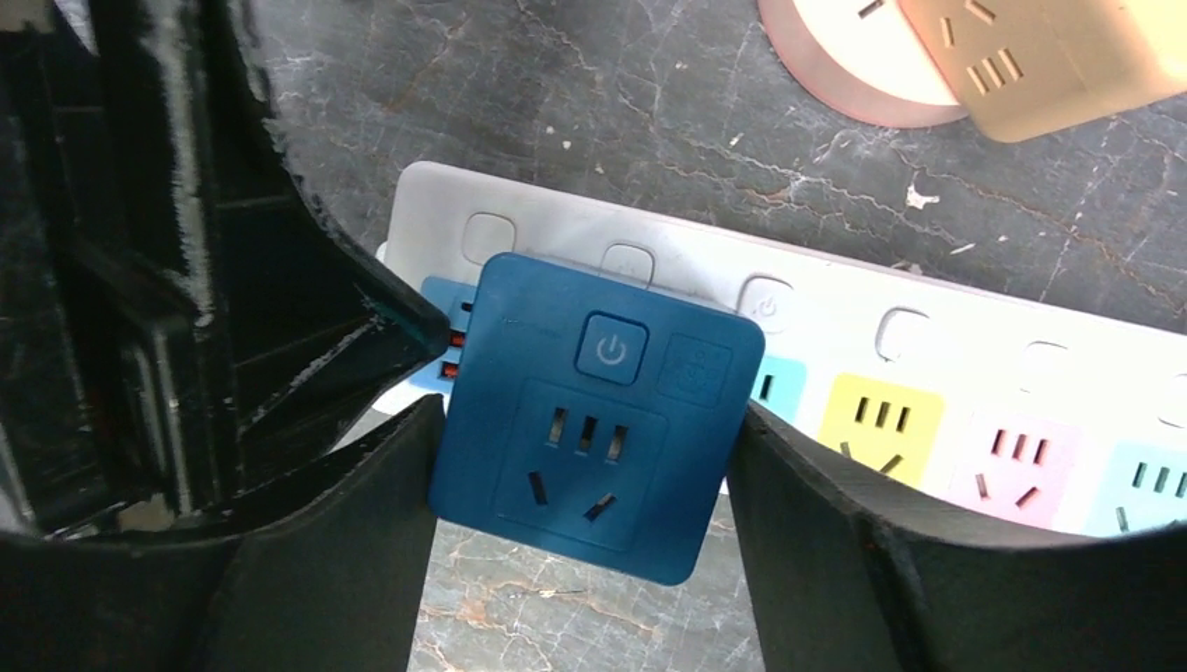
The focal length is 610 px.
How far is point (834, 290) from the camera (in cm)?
17.4
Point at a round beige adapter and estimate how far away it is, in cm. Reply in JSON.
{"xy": [851, 52], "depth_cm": 16.8}
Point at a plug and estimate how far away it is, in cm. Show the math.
Position in the image: (608, 370)
Endpoints: (456, 379), (728, 457)
Apparent size = √((728 − 456)² + (457 − 379)²) = 283 px
True size ≈ 5.7 cm
Depth = focal length × true size ÷ apparent size = 610 × 5.7 ÷ 283 = 12.3 cm
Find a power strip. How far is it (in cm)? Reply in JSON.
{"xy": [1007, 399], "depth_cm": 17.5}
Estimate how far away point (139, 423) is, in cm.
9.9
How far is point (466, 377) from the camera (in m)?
0.123
